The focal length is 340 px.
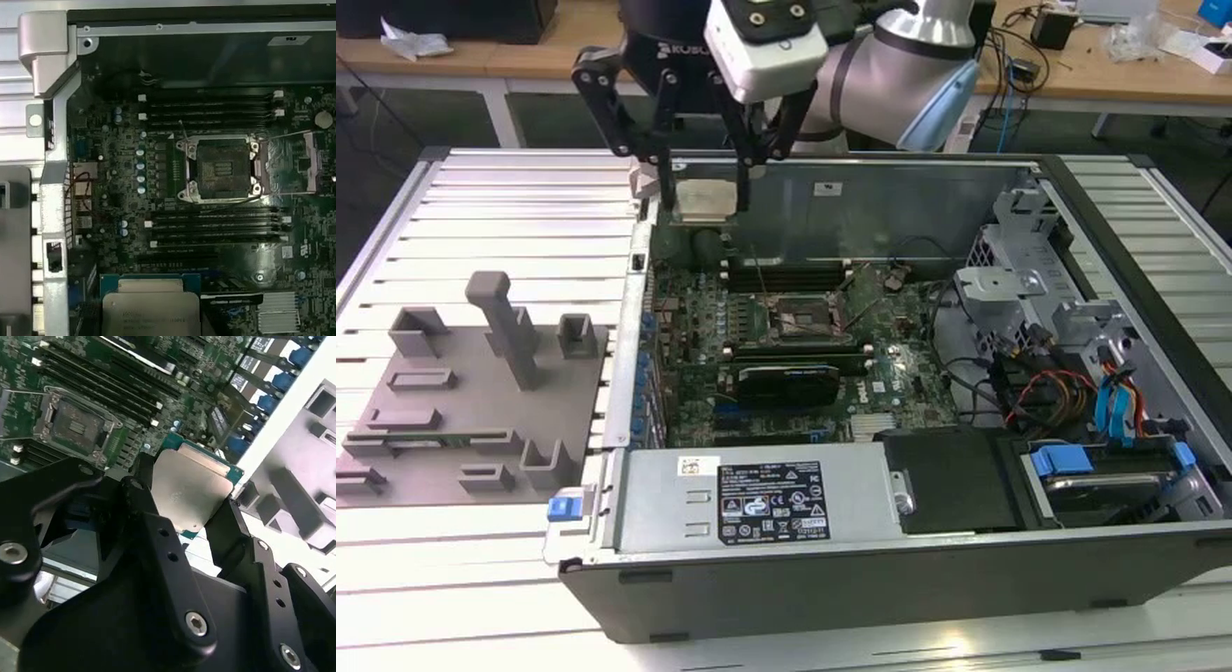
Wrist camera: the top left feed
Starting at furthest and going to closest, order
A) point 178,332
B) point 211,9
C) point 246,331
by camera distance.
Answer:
point 246,331, point 211,9, point 178,332

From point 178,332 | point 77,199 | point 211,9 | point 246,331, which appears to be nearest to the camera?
point 178,332

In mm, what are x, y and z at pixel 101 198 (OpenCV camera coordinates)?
(-73, 34, 373)

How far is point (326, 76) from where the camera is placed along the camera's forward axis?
0.39 meters

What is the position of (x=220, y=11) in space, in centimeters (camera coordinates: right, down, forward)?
(3.6, -10.8, 24.7)

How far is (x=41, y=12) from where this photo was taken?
233 mm

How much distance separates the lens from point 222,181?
388 millimetres

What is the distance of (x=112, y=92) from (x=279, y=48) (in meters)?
0.18

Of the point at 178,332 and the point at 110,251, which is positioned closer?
the point at 178,332

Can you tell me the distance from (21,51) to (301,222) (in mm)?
331

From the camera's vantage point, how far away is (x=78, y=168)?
1.134 feet

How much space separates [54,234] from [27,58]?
0.12 metres

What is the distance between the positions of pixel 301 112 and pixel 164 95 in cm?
15.6

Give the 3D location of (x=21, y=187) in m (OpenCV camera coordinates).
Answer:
(-0.169, 0.022, 0.379)

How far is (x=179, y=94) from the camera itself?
39.3cm

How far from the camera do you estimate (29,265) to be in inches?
14.64

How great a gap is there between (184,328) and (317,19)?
0.740ft

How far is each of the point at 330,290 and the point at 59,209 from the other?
0.32 metres

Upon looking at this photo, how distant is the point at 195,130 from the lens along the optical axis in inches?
15.40

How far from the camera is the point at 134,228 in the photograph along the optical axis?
0.37 metres

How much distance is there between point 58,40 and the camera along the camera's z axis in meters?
0.23

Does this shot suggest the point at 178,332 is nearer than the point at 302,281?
Yes

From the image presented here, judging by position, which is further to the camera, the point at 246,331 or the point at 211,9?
the point at 246,331
